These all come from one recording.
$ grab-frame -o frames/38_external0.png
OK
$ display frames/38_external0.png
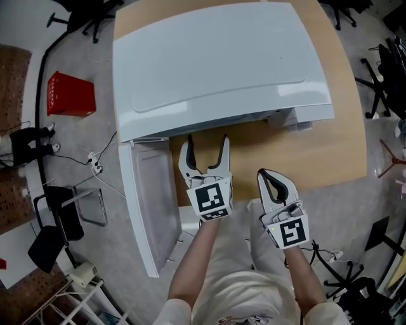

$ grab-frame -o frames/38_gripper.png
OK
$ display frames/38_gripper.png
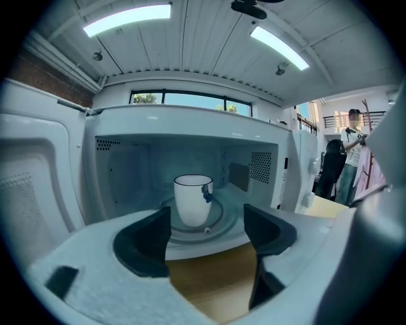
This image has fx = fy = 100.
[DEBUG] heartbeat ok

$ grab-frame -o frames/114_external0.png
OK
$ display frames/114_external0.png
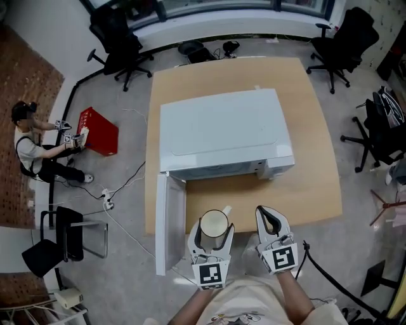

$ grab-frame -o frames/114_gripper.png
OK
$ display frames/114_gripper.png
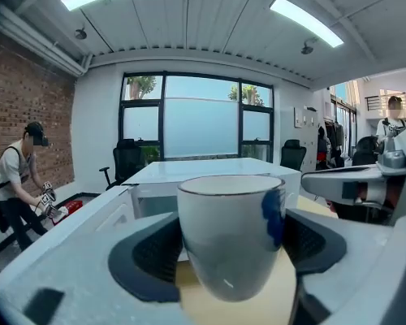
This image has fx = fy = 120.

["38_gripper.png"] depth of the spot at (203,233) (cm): 15.2
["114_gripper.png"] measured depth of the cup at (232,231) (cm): 6.9
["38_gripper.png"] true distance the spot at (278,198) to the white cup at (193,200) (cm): 17.0
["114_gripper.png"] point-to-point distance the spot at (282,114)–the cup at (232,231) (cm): 295.2
